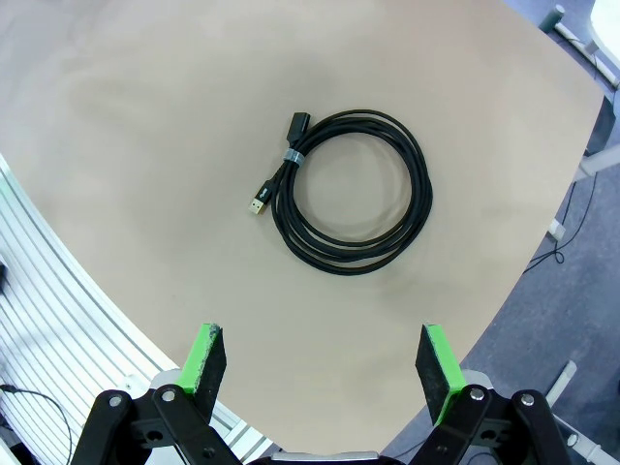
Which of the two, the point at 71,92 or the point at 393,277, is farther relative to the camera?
the point at 71,92

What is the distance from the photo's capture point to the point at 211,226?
0.34m

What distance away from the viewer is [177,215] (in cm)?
34.7

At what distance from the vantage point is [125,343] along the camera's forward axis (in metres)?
0.49

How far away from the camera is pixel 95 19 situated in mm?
376

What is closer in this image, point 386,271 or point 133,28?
point 386,271

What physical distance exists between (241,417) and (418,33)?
0.47 meters

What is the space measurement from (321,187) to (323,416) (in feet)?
0.76

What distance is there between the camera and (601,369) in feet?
3.53

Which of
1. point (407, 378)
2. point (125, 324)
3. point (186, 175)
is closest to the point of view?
point (407, 378)

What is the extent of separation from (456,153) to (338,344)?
227mm

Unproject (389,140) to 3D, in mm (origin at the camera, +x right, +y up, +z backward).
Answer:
(78, 99, -329)

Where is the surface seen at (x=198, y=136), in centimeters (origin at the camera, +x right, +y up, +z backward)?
(-12.1, 11.3, -35.1)

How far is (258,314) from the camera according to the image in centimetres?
33.5

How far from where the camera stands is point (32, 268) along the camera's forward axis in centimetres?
51.5

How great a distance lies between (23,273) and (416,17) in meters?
0.78

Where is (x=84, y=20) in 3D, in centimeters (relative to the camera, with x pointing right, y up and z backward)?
(-34.7, 33.9, -37.8)

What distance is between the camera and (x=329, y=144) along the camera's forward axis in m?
0.34

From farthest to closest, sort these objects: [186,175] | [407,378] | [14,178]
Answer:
[14,178] → [186,175] → [407,378]

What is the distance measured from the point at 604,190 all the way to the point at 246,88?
1.55 metres

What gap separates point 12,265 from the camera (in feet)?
1.71

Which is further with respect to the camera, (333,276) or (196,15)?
(196,15)

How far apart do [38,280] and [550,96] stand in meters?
0.86
